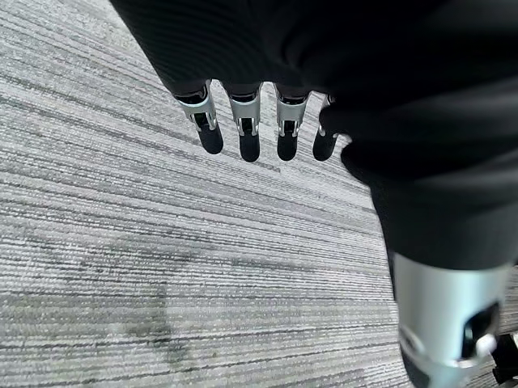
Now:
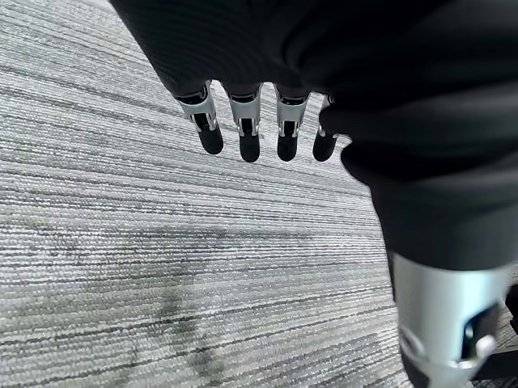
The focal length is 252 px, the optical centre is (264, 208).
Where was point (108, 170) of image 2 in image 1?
[145, 197]
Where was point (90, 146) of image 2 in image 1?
[132, 173]
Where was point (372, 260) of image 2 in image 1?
[367, 298]
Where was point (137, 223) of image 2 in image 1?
[165, 247]
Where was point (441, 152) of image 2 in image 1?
on the gripper
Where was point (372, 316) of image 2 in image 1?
[361, 352]
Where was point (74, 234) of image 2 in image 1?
[113, 253]
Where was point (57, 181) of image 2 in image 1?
[104, 204]
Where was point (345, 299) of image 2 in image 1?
[338, 333]
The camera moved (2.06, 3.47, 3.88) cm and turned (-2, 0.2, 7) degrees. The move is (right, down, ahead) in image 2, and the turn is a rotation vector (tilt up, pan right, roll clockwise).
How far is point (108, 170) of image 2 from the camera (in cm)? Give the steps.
Match in image 1: (145, 197)
Lens distortion: small
Without the rotation = (145, 197) rotated by (2, -0.2, -7) degrees = (143, 203)
Shift in x = 143 − 108 = 35 px
Pixels from centre = 143 − 264 = -121 px
Depth = (focal length × move right − pixels from centre × move ahead) ÷ shift = (252 × 2.06 − (-121) × 3.88) ÷ 35 = (519.12 − (-469.48)) ÷ 35 = 988.6 ÷ 35 = 28.2 cm
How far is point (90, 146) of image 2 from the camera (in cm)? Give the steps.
Match in image 1: (132, 173)
Lens distortion: small
Without the rotation = (132, 173) rotated by (2, -0.2, -7) degrees = (126, 180)
Shift in x = 126 − 90 = 36 px
Pixels from centre = 126 − 264 = -138 px
Depth = (focal length × move right − pixels from centre × move ahead) ÷ shift = (252 × 2.06 − (-138) × 3.88) ÷ 36 = (519.12 − (-535.44)) ÷ 36 = 1054.56 ÷ 36 = 29.3 cm
